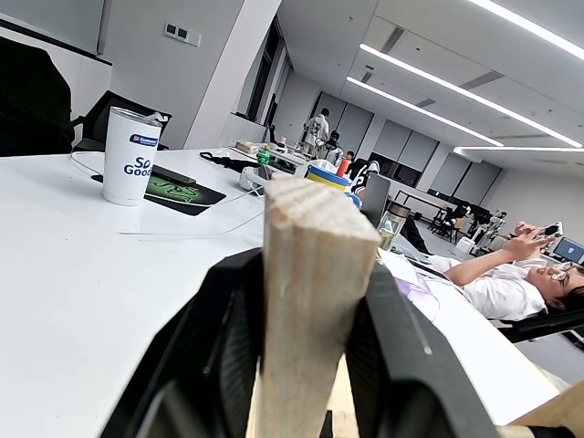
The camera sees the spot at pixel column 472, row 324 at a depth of 0.672 m.
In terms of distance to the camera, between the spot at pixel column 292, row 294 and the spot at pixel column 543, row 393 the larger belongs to the spot at pixel column 543, row 393.
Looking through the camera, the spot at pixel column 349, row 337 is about 0.074 m away.
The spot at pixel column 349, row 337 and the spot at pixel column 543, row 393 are 0.641 m apart.
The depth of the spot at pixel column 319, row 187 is 0.086 m.
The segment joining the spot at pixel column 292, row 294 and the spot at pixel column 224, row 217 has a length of 0.659 m.
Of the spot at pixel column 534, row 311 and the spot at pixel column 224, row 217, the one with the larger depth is the spot at pixel column 534, row 311.
